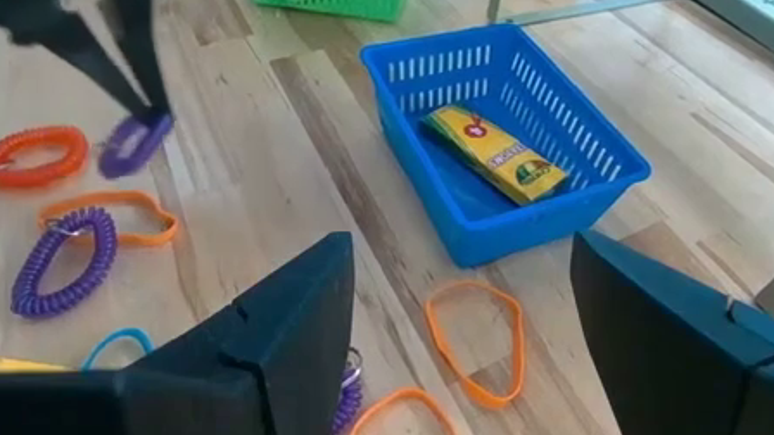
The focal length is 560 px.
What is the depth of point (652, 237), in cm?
33.3
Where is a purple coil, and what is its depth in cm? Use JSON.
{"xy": [38, 308], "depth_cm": 26.5}
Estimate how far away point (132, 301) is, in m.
0.279
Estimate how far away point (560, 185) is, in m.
0.341
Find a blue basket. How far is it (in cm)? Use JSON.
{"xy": [481, 68], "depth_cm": 39.3}
